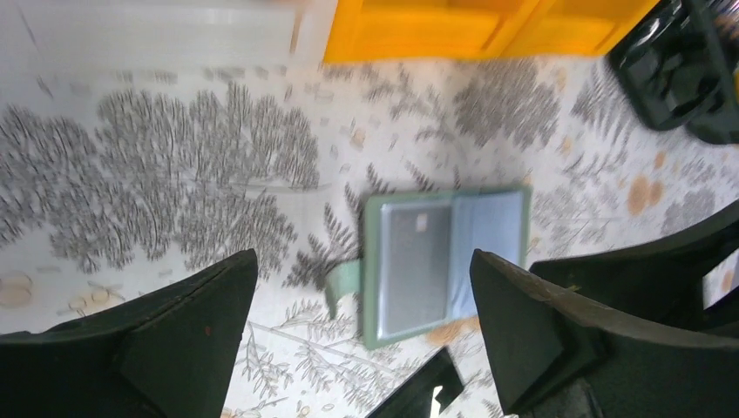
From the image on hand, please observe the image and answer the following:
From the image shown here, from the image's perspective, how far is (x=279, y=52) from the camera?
0.164 meters

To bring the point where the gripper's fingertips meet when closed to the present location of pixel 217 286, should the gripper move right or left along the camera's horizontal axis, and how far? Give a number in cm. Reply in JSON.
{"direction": "left", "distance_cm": 4.2}

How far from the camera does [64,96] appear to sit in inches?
6.16

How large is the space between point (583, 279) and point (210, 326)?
23.1cm

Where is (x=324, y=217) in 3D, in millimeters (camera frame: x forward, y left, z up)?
(226, 28, -3)

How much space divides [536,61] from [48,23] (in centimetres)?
30.3

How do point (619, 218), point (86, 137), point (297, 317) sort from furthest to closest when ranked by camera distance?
point (619, 218), point (297, 317), point (86, 137)

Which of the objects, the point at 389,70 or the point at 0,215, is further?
the point at 389,70

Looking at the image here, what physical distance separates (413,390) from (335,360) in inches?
3.13

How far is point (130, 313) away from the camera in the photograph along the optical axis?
81 mm

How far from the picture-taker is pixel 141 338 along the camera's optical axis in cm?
7.3

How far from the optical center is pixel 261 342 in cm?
21.8

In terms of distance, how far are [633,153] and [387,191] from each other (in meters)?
0.315

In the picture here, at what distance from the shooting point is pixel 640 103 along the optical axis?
0.369 metres

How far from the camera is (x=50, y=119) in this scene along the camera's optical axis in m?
0.155

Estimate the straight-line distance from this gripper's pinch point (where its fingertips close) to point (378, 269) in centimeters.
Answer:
9.3

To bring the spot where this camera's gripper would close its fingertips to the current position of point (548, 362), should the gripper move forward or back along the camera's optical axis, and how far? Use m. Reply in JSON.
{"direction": "back", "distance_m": 0.063}

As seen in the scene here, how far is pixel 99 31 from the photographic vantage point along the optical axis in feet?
0.432

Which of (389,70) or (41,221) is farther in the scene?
(389,70)

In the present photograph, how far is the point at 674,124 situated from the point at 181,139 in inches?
18.08

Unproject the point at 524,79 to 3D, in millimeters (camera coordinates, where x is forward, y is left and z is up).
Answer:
(294, -121, 105)

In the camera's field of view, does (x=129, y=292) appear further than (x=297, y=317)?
No

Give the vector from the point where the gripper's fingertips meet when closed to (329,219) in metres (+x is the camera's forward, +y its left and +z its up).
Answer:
(0.079, 0.023, 0.015)

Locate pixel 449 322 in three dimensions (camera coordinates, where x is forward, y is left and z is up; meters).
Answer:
(0.295, -0.061, -0.087)

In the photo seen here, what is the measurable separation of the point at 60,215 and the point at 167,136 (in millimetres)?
56

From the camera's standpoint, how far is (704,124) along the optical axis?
0.416 metres

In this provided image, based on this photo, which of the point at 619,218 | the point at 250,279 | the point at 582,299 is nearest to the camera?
the point at 582,299
